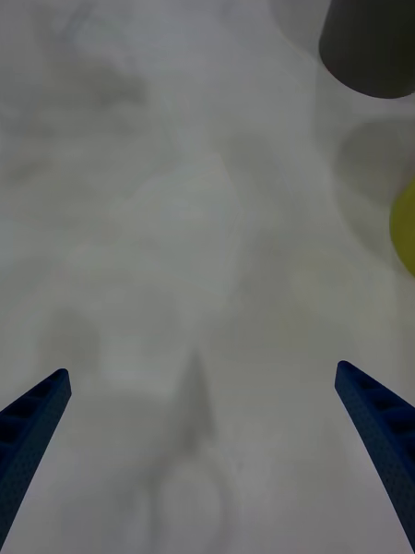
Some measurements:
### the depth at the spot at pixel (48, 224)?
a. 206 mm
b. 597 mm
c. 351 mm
c.

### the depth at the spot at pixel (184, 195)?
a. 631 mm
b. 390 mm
b.

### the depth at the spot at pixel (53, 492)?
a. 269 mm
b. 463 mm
a.

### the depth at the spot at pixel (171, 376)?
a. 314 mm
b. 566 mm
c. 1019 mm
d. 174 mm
a.

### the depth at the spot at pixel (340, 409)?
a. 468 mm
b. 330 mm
b.

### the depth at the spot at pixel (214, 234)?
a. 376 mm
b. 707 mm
a.

